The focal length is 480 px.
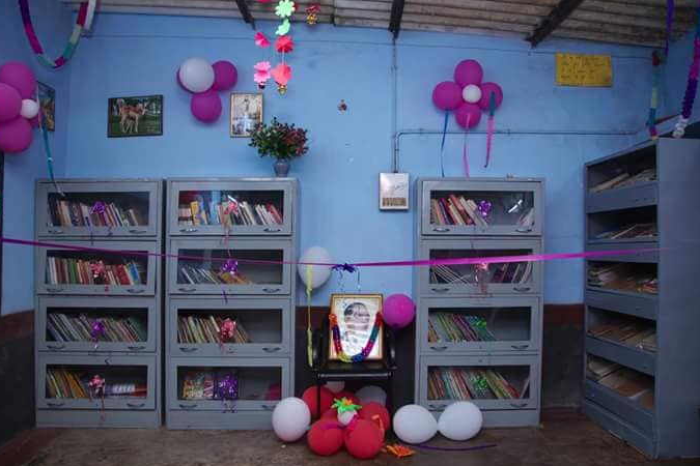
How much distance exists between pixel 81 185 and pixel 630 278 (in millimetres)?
4024

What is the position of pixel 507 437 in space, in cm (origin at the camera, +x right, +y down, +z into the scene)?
(108, 140, 332)

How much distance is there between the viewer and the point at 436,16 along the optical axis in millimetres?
3673

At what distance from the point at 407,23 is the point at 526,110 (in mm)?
1177

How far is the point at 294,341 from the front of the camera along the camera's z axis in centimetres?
341

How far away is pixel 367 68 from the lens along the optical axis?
384 centimetres

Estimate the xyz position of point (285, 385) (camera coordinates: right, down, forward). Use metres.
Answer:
(-0.45, 1.08, 3.39)

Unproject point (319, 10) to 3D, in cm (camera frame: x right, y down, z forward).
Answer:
(-23, -169, 366)

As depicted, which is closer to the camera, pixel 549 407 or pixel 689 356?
pixel 689 356

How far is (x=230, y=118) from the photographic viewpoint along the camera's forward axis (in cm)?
379

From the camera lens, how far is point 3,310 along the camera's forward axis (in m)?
3.12

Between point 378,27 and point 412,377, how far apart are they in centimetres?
277

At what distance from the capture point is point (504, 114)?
388 centimetres

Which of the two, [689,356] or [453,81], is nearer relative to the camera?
[689,356]

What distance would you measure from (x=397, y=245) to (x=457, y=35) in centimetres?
176

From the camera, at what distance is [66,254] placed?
3.47 meters

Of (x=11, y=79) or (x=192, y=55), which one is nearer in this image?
(x=11, y=79)

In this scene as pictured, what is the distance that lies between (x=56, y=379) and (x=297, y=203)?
2.13 meters

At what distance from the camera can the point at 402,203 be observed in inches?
148

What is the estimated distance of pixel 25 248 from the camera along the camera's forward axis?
3.34m

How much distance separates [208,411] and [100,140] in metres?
2.25
